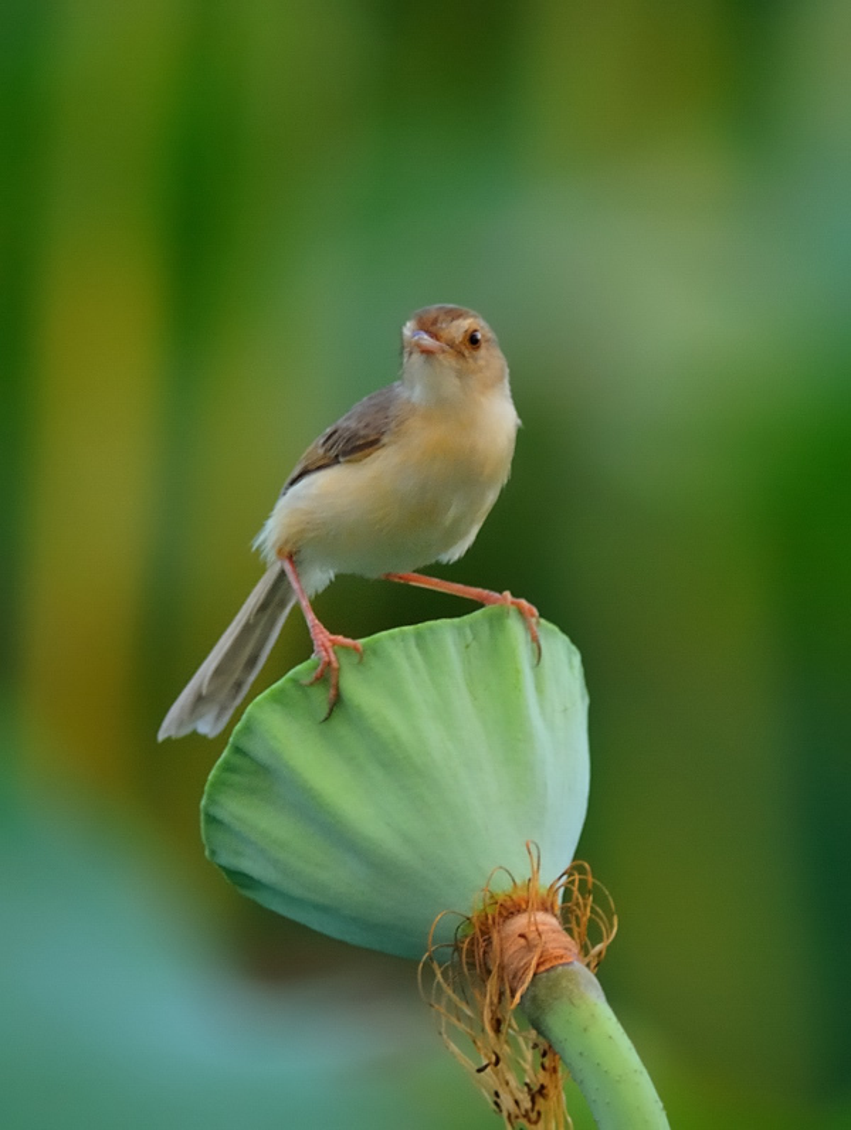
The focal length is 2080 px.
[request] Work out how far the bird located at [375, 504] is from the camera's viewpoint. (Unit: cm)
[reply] Roughly 37.8 centimeters.
